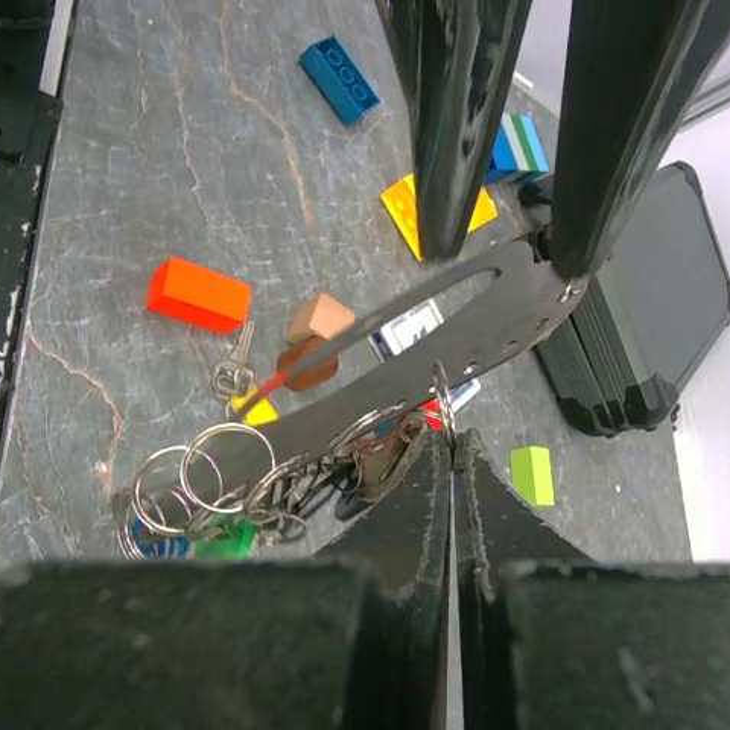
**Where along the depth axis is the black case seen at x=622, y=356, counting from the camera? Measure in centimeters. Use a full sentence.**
The depth of the black case seen at x=622, y=356 is 58.4 cm.

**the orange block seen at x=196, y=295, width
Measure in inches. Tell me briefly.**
The orange block seen at x=196, y=295 measures 1.3 in across.

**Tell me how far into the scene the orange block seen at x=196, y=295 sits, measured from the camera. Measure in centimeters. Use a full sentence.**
From the viewpoint of this photo, the orange block seen at x=196, y=295 is 37.4 cm away.

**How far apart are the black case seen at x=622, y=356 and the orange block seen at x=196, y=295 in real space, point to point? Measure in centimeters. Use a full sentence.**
Measured in 3D, the distance from the black case seen at x=622, y=356 to the orange block seen at x=196, y=295 is 36.3 cm.

